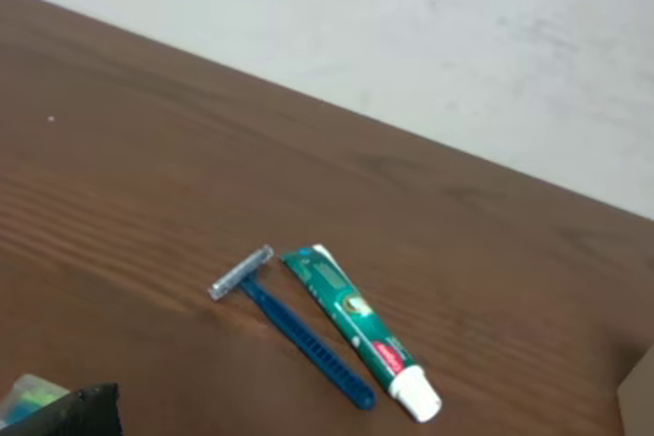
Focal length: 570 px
Advance the TCP 29 centimetres along its approach direction: would it remain short of the toothpaste tube near (401, 375)? Yes or no? Answer: No
Sideways, where's the toothpaste tube near (401, 375) compared to the fingertips? No need to be exact. Answer: 1 centimetre to the right
